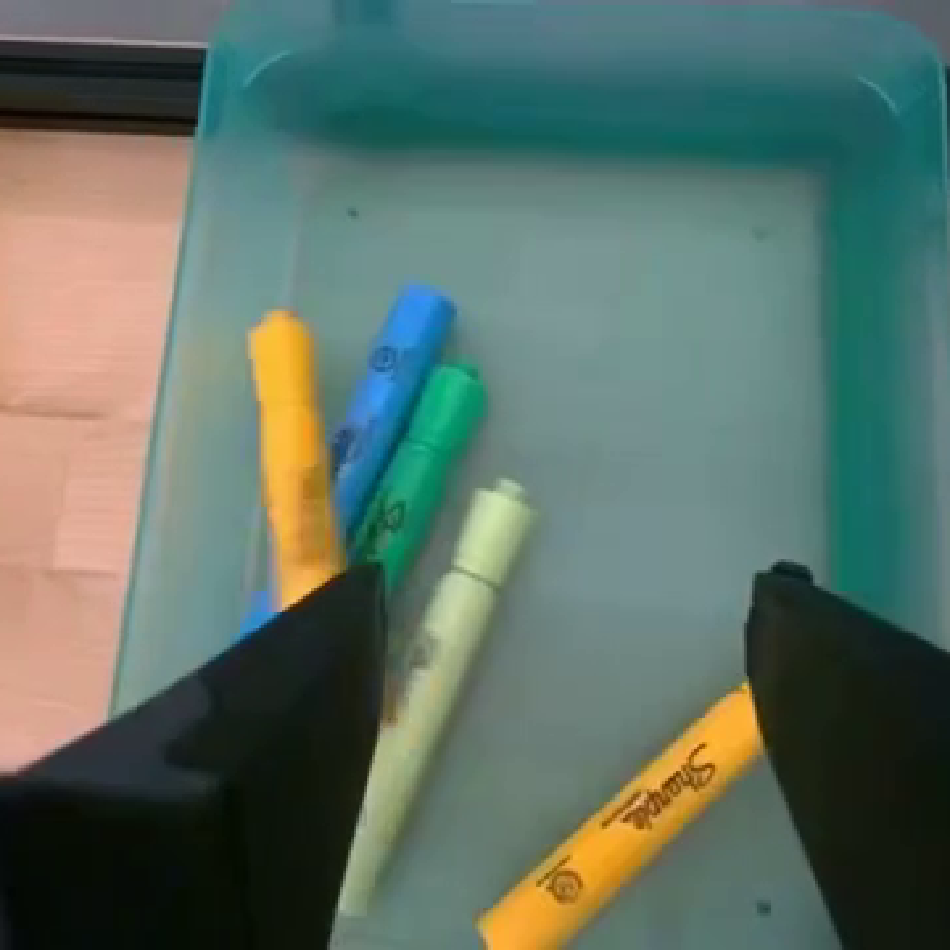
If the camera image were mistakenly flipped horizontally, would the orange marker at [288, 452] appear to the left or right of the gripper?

right

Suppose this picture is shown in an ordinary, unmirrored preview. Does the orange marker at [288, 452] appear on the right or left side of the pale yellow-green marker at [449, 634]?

left

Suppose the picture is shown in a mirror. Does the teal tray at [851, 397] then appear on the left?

yes

